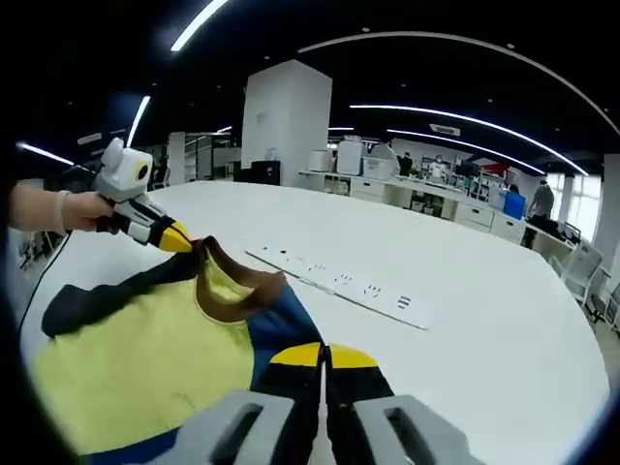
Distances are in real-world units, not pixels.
- What distance separates the spot at pixel <273, 110> from the spot at pixel <201, 232>? Answer in a sentence.
- The segment joining the spot at pixel <273, 110> and the spot at pixel <201, 232> has a length of 2.72 meters.
- Checking: how far is the spot at pixel <406, 108> from my camera right now? Answer in a sentence.
- The range from the camera to the spot at pixel <406, 108> is 3.50 meters.
- Depth check: is the spot at pixel <212, 198> in front of the spot at pixel <289, 260> from the camera's point of view? Return a boolean.
- False
- What is the true 3D distance from the spot at pixel <289, 260> to the spot at pixel <162, 142>? Answer in a sentence.
- The vector from the spot at pixel <289, 260> to the spot at pixel <162, 142> has a length of 6.14 meters.
- Where along the depth axis is the spot at pixel <345, 167>, counting from the camera? Answer in a sentence.
- The distance between the camera and the spot at pixel <345, 167> comes out to 2.20 meters.
- Would you say the spot at pixel <273, 110> or the spot at pixel <201, 232> is farther from the camera? Answer in a sentence.
- Checking the spot at pixel <273, 110> against the spot at pixel <201, 232>, the farther from the camera turns out to be the spot at pixel <273, 110>.
